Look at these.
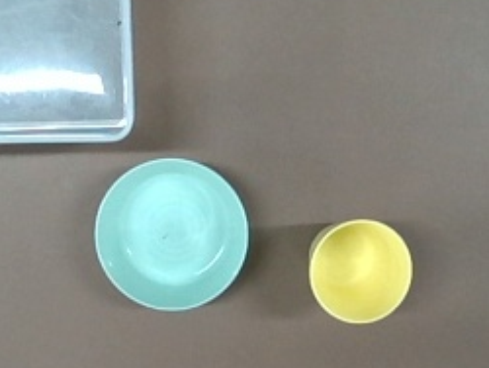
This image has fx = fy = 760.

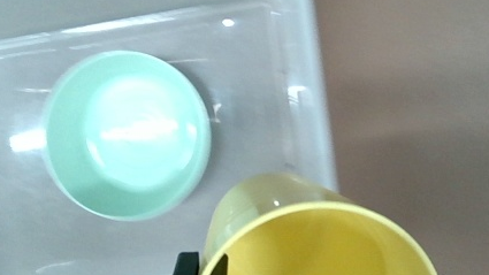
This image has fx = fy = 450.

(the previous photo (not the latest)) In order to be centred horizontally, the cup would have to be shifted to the left.
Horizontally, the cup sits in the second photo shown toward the left.
